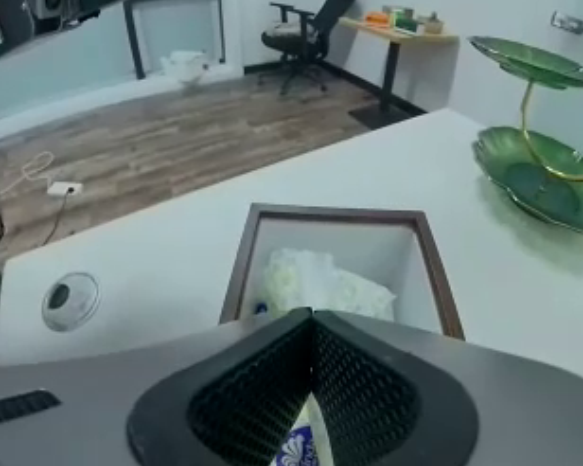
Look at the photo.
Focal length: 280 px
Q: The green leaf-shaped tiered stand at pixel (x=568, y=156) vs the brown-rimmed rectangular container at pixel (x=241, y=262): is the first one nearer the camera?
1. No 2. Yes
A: 1.
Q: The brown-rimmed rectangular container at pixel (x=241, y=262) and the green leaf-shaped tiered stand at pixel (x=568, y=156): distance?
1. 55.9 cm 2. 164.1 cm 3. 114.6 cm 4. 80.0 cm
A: 1.
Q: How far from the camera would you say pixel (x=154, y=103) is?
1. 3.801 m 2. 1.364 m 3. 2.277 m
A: 3.
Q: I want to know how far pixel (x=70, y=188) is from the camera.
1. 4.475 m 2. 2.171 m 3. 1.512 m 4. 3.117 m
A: 3.
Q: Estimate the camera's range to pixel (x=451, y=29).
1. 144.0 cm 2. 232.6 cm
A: 1.
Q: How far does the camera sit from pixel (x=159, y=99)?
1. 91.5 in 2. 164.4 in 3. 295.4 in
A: 1.
